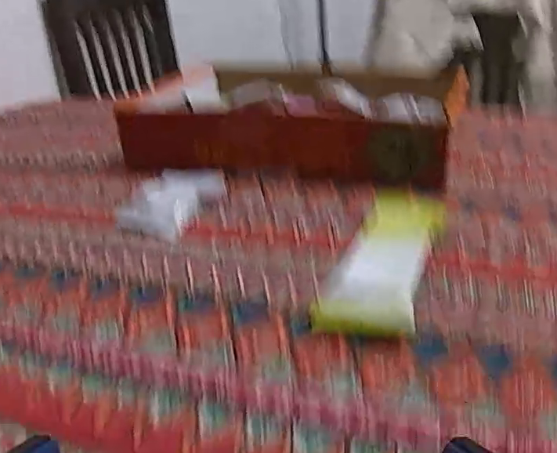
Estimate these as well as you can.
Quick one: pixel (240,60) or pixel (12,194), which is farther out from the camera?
Pixel (240,60).
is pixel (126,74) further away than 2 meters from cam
No.
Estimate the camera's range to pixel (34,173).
0.62 meters.
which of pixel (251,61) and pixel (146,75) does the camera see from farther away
Pixel (251,61).
